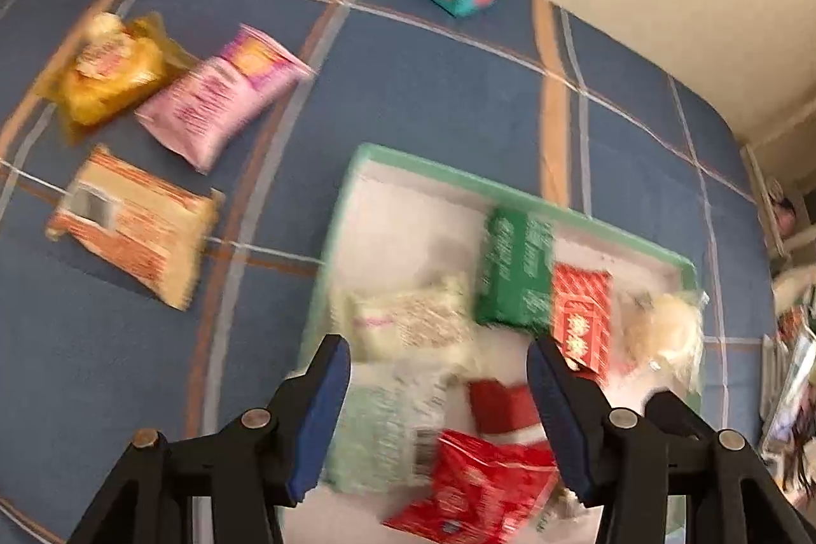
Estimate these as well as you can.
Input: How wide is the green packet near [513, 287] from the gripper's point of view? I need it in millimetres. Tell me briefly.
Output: roughly 43 millimetres
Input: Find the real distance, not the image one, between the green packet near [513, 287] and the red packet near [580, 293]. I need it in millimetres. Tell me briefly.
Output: 61 millimetres or so.
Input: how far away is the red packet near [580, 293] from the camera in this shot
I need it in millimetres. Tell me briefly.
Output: Looks like 247 millimetres.
